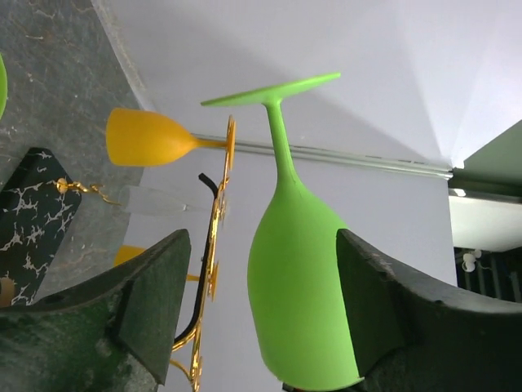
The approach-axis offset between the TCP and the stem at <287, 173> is 4.1 cm.
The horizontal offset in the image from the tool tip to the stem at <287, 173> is 1.5 cm right.
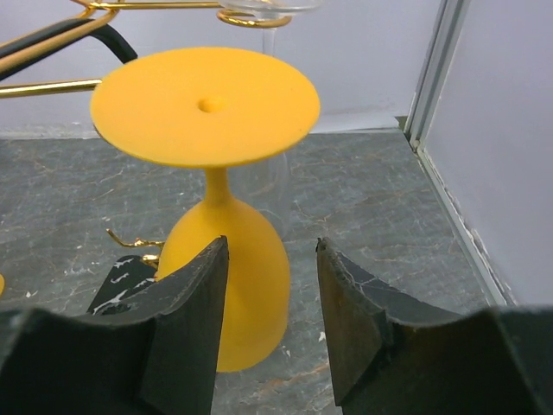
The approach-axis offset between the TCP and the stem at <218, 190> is 1.9 cm.
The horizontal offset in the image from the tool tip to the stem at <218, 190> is 2.4 cm left.
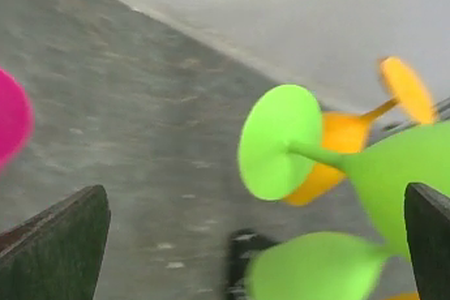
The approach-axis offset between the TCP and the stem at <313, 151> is 10.6 cm.
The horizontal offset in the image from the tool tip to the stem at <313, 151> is 3.4 cm right.
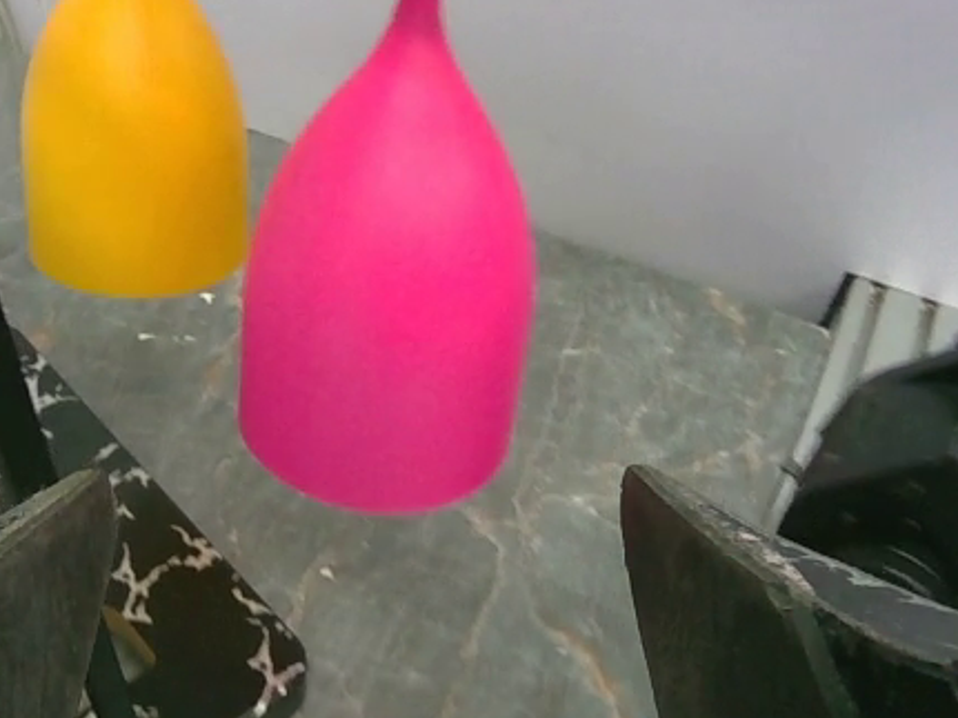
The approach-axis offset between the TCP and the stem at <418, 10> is 9.8 cm.
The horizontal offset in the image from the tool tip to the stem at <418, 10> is 1.1 cm right.
